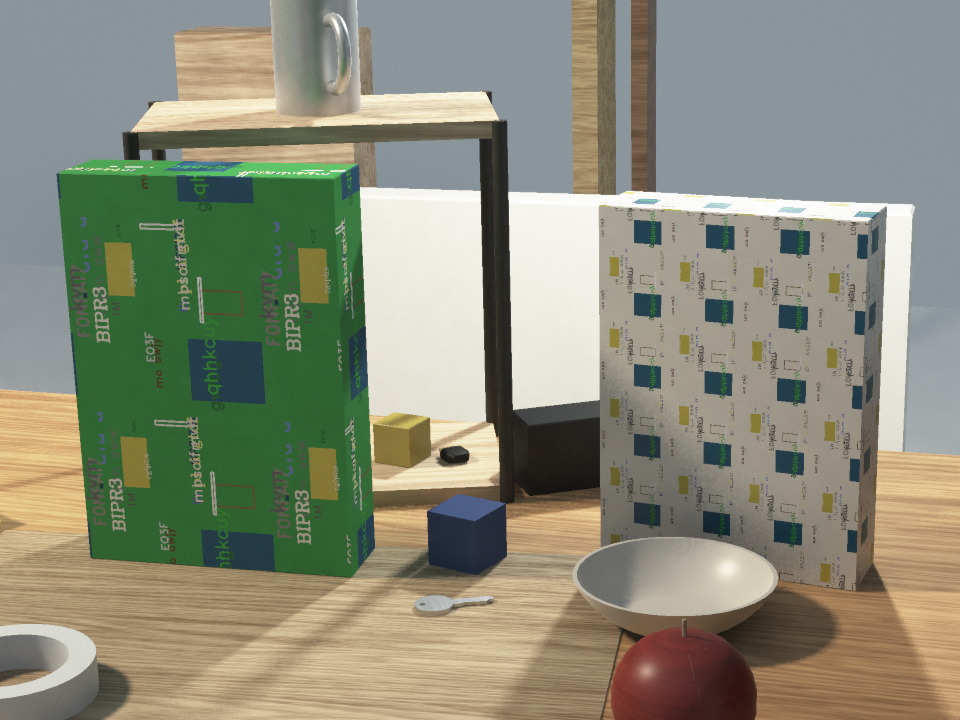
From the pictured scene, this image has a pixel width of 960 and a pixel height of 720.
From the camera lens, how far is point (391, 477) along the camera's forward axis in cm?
146.8

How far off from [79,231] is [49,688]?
346mm

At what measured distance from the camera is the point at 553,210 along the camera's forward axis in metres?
2.49

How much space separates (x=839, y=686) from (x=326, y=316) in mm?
423

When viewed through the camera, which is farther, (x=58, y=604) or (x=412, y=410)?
(x=412, y=410)

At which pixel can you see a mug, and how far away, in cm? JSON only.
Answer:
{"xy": [315, 57], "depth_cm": 139.4}

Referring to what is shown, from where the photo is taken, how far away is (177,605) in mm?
1260

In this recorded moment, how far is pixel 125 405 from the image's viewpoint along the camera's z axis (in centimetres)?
130.5

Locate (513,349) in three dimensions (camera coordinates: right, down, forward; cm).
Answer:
(4.7, -1.5, 256.1)

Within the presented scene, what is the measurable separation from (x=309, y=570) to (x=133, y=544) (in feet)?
0.45

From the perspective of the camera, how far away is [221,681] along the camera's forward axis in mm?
1142

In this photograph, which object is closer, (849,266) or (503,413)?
(849,266)

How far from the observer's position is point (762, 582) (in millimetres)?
1214

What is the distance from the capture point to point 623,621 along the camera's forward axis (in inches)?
45.87

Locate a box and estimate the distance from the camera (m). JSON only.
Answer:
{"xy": [743, 376], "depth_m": 1.250}

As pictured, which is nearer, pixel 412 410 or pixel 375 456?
pixel 375 456

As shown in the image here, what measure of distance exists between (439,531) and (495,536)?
0.04 m

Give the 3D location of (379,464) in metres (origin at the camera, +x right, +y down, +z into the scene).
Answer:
(-0.083, 0.087, 1.500)

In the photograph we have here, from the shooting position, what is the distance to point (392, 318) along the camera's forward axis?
260.2cm
